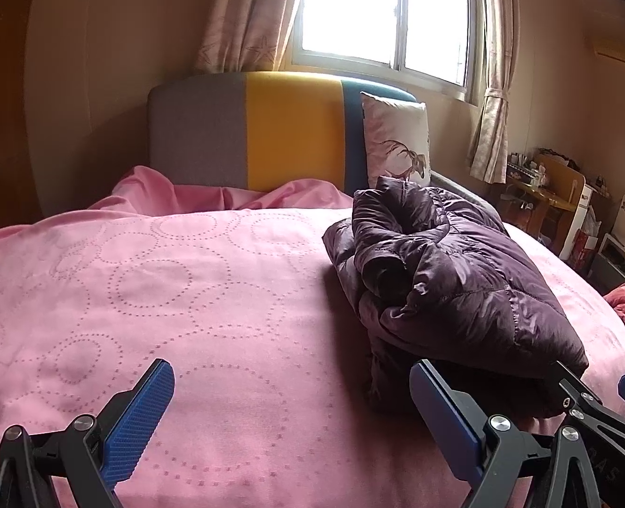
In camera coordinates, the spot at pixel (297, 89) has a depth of 100 cm.
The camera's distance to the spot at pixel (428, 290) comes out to 14 cm.
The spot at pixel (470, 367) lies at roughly 16 cm from the camera.
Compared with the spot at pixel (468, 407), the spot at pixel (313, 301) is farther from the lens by 24 cm.
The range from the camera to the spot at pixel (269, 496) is 13 cm.
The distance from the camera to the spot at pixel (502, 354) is 14 cm.
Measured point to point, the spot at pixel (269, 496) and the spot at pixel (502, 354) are 17 cm apart.
